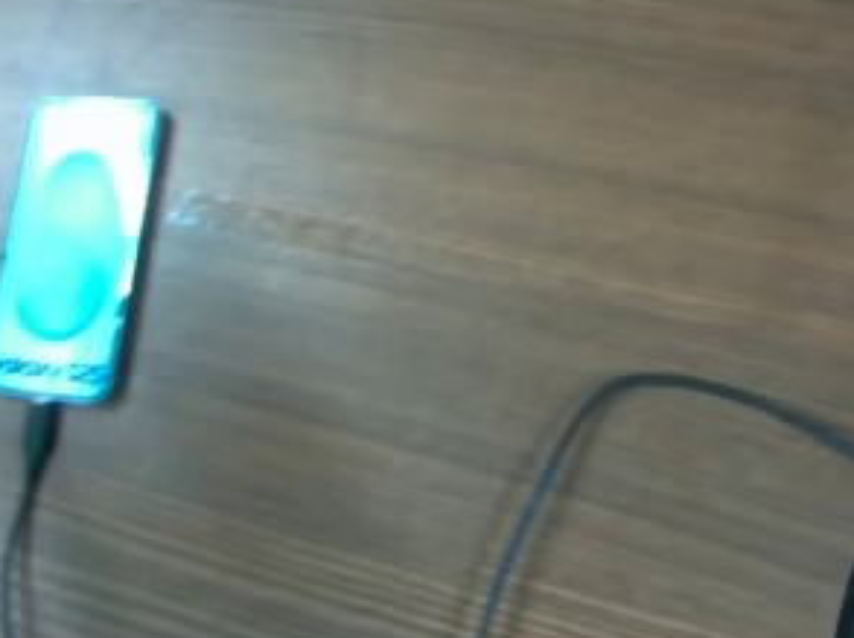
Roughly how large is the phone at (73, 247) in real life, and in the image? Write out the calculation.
Real size ≈ 14.7 cm
Edge pixels: (45, 399), (102, 98)
Size in pixels = √((102 - 45)² + (399 - 98)²) = 306 px
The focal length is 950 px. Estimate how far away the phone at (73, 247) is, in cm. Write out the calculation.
Distance from the camera = focal length × real size / size in pixels = 950 × 14.7 / 306 = 45.6 cm
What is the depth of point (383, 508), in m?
0.397
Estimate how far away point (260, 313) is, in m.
0.429
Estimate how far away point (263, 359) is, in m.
0.423
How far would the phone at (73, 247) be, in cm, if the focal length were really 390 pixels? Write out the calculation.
Distance from the camera = focal length × real size / size in pixels = 390 × 14.7 / 306 = 18.7 cm
